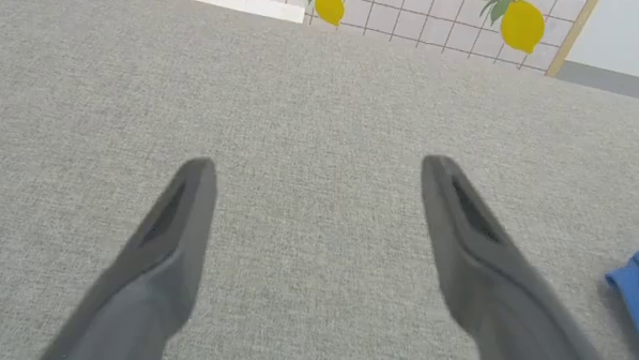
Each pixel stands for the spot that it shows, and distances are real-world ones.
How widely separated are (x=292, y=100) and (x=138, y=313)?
24.2cm

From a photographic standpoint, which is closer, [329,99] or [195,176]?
[195,176]

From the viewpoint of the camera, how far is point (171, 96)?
0.928 ft

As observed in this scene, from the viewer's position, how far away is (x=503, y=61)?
3.072 feet

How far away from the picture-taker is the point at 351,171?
26.8 centimetres

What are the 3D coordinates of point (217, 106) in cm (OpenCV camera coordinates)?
(-5.6, -4.1, 28.5)

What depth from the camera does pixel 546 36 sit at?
2.948ft

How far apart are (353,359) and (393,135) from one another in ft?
0.465

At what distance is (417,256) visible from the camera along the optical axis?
23.8cm

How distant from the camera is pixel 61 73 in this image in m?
0.281

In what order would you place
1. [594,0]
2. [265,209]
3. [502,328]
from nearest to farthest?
[502,328], [265,209], [594,0]

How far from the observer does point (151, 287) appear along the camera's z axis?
7.7cm

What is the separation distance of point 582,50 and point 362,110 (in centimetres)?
98.7

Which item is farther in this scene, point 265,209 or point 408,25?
point 408,25

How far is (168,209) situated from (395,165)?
200 millimetres

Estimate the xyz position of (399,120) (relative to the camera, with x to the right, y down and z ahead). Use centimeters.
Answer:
(4.9, -3.7, 31.3)

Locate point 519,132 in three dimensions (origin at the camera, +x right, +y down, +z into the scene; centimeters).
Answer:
(12.8, -3.1, 33.6)

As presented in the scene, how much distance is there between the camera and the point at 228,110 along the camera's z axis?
0.284 metres

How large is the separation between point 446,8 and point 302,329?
78.9cm

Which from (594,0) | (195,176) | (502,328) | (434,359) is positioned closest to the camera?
(502,328)

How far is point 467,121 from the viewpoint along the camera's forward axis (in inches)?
13.05

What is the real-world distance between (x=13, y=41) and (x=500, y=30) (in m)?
0.800

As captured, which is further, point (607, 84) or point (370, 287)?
point (607, 84)
